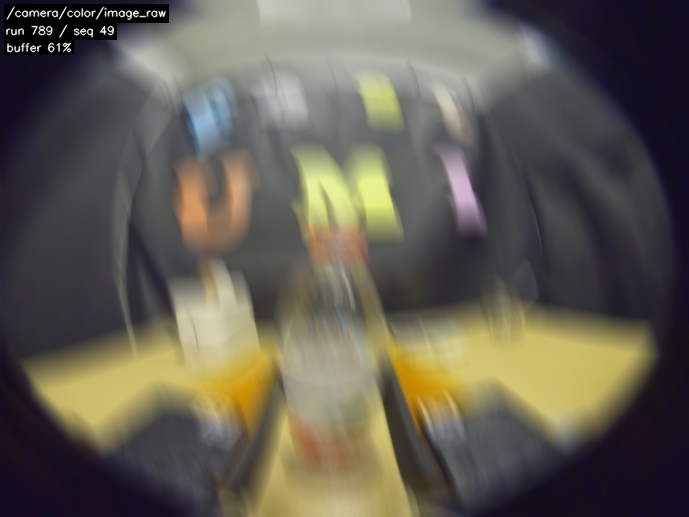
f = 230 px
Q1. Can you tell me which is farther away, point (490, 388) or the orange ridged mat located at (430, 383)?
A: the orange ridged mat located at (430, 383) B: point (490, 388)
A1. B

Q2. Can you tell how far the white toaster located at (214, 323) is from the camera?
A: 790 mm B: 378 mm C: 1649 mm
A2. B

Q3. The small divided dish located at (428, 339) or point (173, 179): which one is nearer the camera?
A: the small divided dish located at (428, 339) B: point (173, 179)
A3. A

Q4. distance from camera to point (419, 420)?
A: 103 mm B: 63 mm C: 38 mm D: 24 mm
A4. B

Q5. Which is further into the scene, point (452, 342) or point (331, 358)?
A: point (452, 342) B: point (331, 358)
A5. A

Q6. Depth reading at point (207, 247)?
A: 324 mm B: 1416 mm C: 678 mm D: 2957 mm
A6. C

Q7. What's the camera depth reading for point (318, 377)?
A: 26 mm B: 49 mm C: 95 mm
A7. C

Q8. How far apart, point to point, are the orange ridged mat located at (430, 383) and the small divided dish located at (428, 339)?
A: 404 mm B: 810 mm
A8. A

